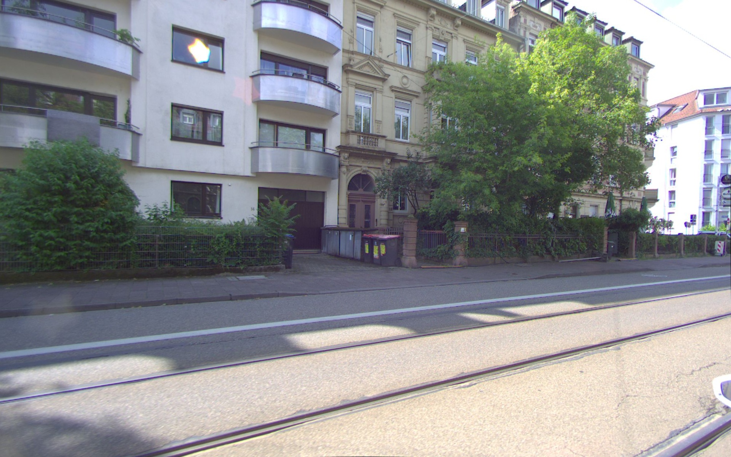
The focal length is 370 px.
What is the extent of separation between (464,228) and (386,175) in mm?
4445

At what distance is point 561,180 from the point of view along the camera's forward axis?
53.9ft

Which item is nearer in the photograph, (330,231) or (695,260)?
(330,231)

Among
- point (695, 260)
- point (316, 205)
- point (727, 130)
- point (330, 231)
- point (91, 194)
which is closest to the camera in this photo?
point (91, 194)

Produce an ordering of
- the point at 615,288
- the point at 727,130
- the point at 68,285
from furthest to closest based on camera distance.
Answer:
the point at 727,130 → the point at 615,288 → the point at 68,285

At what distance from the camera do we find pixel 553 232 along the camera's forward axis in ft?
59.0

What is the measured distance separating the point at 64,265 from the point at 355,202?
12.5 meters

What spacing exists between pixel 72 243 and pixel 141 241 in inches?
54.6

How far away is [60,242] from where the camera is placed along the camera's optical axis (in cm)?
852

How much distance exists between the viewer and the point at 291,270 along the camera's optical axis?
438 inches

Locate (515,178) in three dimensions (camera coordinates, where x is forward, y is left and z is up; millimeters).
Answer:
(16909, -6655, 2268)

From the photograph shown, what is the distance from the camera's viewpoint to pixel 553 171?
16.9 meters

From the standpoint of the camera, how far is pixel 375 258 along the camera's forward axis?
13.8 m

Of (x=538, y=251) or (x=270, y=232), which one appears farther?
(x=538, y=251)

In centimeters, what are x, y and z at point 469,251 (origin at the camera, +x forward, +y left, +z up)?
(1504, -404, -77)

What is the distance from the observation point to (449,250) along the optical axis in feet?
49.1

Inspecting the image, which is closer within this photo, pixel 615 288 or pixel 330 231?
pixel 615 288

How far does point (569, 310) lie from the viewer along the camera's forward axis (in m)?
7.00

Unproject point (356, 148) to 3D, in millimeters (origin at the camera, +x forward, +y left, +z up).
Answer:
(18287, 571, 3893)

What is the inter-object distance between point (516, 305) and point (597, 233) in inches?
607

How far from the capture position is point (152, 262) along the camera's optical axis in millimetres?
9723

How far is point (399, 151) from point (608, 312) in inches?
582

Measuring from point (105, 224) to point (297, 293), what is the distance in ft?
16.1
